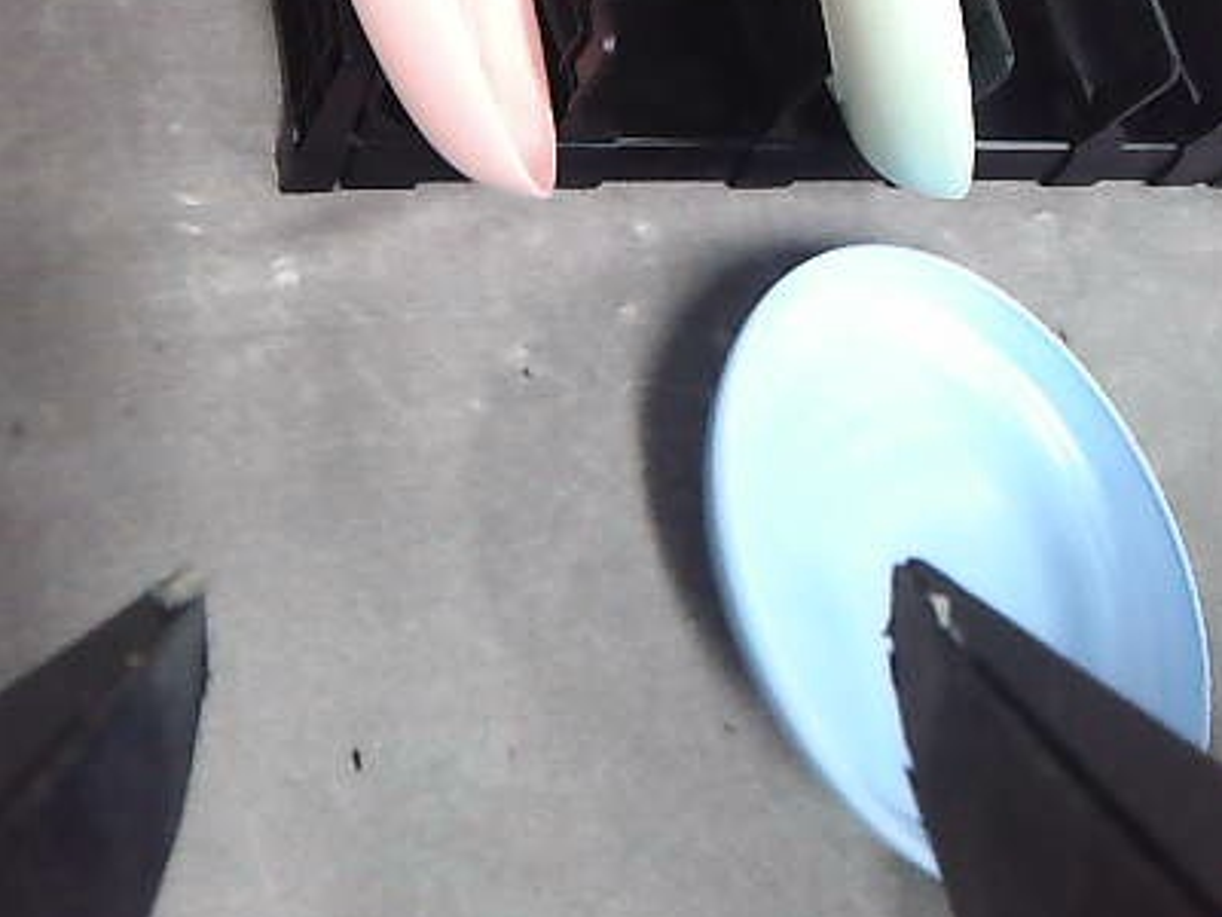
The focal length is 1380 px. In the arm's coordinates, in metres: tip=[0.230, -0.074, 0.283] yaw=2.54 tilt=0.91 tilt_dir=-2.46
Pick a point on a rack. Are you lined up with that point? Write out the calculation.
Rack: at (652, 126)
Where the gripper would land, going straight down: (193, 887)
Error right in the image ≈ 0.117 m
Error up in the image ≈ 0.229 m
Image right, in the arm's axes = (cos(yaw), sin(yaw)) = (cos(2.54), sin(2.54)) = (-0.824, 0.566)
Image up, in the arm's axes = (-sin(yaw), cos(yaw)) = (-0.566, -0.824)
Move = error right × image right + error up × image up = 0.117 × (-0.824, 0.566) + 0.229 × (-0.566, -0.824) = (-0.226, -0.122) m
New position = tip + move = (0.230, -0.074) + (-0.226, -0.122) = (0.004, -0.196) m
Length of the move = √((-0.226)² + (-0.122)²) = 0.257 m
Lined up (within 0.02 m)? 0.257 ≥ 0.02, so no
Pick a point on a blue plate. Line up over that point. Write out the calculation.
Blue plate: at (960, 521)
Where the gripper would land, going straight down: (193, 887)
Error right in the image ≈ 0.235 m
Error up in the image ≈ 0.117 m
Image right, in the arm's axes = (cos(yaw), sin(yaw)) = (cos(2.54), sin(2.54)) = (-0.824, 0.566)
Image up, in the arm's axes = (-sin(yaw), cos(yaw)) = (-0.566, -0.824)
Move = error right × image right + error up × image up = 0.235 × (-0.824, 0.566) + 0.117 × (-0.566, -0.824) = (-0.260, 0.037) m
New position = tip + move = (0.230, -0.074) + (-0.260, 0.037) = (-0.030, -0.037) m
Length of the move = √((-0.260)² + 0.037²) = 0.263 m
Lined up before the move (within 0.02 m)? 0.263 ≥ 0.02, so no
